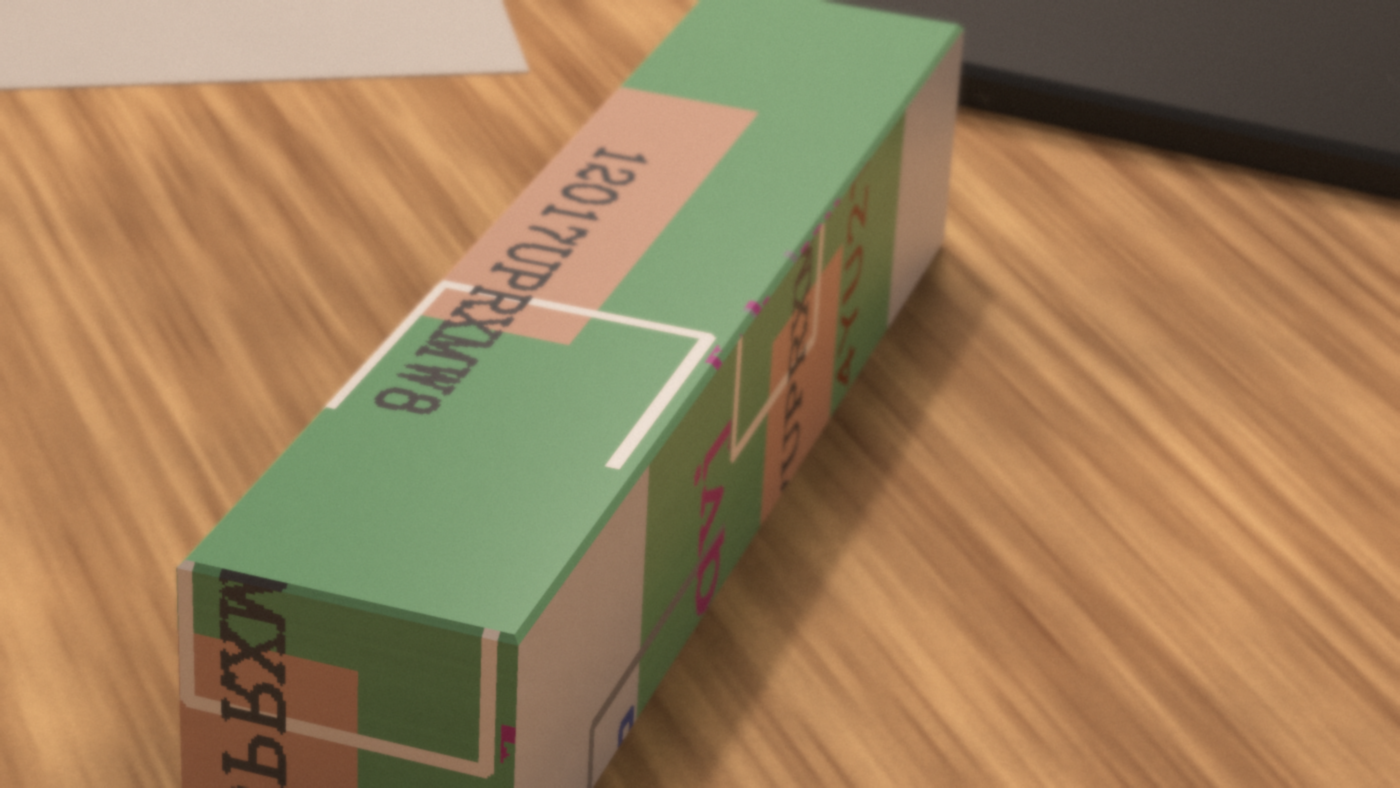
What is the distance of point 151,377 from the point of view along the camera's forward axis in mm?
509

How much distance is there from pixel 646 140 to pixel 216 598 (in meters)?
0.130

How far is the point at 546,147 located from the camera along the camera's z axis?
586mm

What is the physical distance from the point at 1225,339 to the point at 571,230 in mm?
119

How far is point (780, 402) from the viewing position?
476 mm

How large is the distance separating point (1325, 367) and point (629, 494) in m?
0.158

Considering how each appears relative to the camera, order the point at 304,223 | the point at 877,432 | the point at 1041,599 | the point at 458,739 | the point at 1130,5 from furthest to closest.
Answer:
the point at 1130,5 → the point at 304,223 → the point at 877,432 → the point at 1041,599 → the point at 458,739

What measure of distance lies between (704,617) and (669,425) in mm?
42

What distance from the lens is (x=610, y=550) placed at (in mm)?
410

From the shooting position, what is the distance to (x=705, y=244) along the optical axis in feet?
1.542

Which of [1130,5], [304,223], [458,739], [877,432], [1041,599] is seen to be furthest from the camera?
[1130,5]

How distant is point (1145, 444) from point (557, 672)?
5.40 inches

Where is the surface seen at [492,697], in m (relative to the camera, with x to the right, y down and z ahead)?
(-0.023, 0.034, 0.386)

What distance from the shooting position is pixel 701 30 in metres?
0.535

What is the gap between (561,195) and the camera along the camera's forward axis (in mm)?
481

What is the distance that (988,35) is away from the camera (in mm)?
618

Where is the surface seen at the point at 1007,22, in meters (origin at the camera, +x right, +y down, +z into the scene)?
(0.055, -0.066, 0.624)

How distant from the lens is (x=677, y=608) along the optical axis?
44.5 centimetres

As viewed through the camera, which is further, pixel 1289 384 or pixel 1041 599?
pixel 1289 384

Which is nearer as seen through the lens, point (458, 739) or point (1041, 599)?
point (458, 739)

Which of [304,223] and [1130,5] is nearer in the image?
[304,223]

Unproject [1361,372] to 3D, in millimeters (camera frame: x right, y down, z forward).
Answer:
(100, -3, 530)

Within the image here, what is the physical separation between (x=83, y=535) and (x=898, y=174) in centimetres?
13.3
